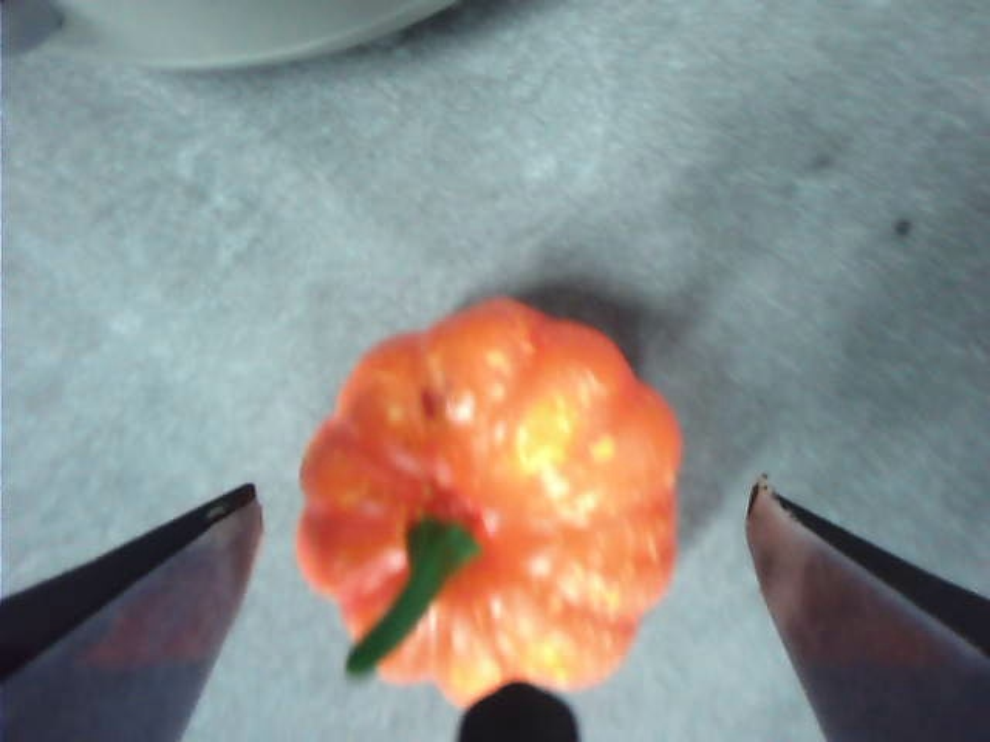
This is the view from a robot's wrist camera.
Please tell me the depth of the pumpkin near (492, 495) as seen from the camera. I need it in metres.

0.132 m

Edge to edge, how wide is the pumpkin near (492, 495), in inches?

2.9 in

